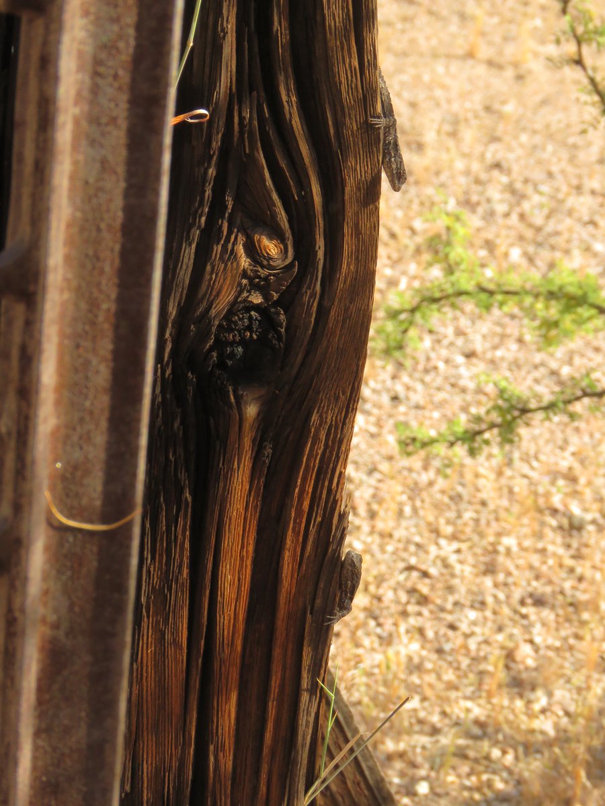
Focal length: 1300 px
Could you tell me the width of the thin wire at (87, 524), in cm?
roughly 0.3 cm
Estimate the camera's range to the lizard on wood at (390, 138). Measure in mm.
The camera is 766 mm from the lizard on wood at (390, 138).
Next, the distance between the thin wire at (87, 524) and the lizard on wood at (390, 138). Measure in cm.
It's about 32.0 cm.
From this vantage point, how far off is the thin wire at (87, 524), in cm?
57.5 cm, roughly.
